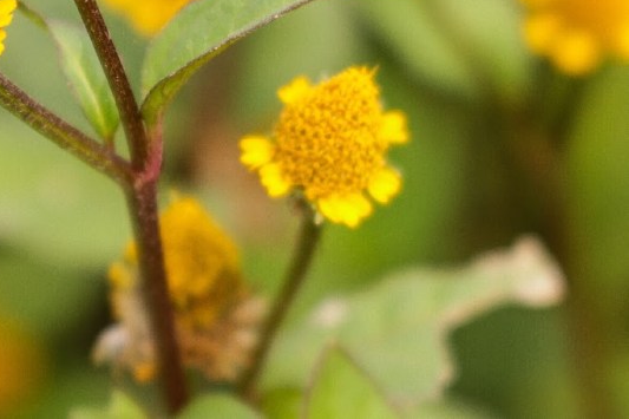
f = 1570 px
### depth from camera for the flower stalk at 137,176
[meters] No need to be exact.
0.10 meters

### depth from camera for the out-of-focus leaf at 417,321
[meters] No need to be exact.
0.13 meters

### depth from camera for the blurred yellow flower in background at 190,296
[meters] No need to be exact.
0.12 meters

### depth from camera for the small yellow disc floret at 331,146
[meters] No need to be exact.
0.10 meters

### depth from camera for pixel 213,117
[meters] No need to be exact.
0.19 meters

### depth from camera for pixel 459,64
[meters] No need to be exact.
0.18 meters

